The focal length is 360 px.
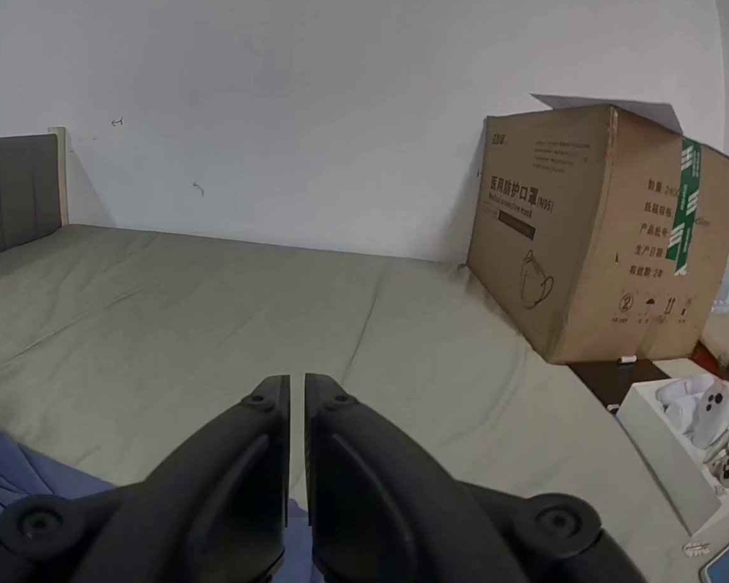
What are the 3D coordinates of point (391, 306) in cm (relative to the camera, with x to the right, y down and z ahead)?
(6.3, 3.4, 82.2)

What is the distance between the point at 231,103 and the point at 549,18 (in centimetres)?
113.7

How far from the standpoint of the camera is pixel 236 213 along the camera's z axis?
1099 millimetres

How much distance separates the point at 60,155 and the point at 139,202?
0.39 meters

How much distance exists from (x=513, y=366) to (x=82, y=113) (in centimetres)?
151.9

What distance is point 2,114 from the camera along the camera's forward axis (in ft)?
2.70

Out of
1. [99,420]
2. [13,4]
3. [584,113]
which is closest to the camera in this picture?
[99,420]

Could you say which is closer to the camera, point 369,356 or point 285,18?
point 369,356

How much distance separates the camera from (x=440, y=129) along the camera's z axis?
41.22 inches

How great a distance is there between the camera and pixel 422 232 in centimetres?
117.5

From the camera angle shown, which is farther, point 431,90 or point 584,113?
point 431,90

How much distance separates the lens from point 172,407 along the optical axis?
41.7cm

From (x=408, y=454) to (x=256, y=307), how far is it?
682 mm

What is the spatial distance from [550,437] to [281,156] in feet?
3.31

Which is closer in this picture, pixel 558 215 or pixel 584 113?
pixel 584 113

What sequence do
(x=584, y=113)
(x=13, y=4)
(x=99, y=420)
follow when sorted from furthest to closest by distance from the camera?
(x=13, y=4)
(x=584, y=113)
(x=99, y=420)

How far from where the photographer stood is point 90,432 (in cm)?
33.0

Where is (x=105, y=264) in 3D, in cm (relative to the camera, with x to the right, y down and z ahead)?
(-67.1, -5.0, 76.7)

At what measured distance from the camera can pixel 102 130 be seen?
93.3cm

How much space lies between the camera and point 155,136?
3.182 ft

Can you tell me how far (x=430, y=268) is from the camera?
110.5 centimetres

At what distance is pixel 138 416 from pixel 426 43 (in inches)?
46.69

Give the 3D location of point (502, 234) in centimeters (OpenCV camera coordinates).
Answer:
(38.5, -14.4, 94.7)
